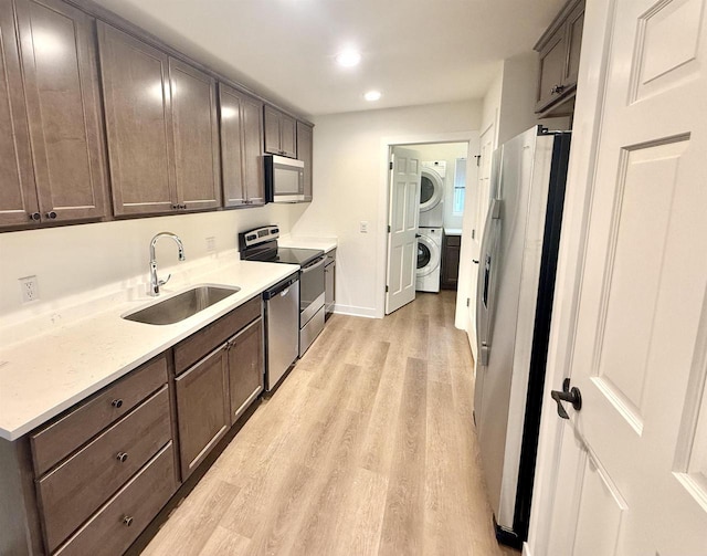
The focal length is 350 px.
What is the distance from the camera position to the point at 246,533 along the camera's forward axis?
1609 mm

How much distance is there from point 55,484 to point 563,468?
162cm

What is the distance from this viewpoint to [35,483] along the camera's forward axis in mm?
1059

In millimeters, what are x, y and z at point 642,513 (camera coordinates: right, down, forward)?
(568, 462, 688)

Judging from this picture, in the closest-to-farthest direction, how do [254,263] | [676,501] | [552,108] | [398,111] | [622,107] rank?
[676,501] → [622,107] → [552,108] → [254,263] → [398,111]

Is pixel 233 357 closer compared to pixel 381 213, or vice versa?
pixel 233 357

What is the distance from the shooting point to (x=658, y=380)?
0.66 m

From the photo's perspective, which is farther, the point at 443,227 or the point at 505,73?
the point at 443,227

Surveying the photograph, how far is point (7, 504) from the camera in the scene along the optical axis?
42.4 inches

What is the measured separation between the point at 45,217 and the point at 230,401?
1.32 m

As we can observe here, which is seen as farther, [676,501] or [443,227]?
[443,227]

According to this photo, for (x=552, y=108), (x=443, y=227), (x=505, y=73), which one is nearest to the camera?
(x=552, y=108)

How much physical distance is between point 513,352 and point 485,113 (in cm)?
269

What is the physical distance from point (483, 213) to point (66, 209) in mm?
2909

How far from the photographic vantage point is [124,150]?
168 cm

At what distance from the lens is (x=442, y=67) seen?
8.48 ft

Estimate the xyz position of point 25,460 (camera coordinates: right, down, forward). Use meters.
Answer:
(-0.96, 0.53, 1.03)

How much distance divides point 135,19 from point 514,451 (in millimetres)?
2776

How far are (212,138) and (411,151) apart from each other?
2722 mm

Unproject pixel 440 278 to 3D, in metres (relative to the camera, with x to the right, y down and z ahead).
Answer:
(1.40, 0.00, 5.64)

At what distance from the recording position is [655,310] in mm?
685

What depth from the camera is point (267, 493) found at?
6.00ft

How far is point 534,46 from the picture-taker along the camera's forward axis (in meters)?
2.23
